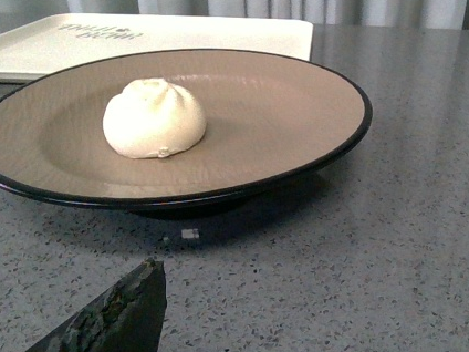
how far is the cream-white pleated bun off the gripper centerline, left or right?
87mm left
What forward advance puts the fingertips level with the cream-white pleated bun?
about 147mm
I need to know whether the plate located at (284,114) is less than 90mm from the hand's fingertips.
no
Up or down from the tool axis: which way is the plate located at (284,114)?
down
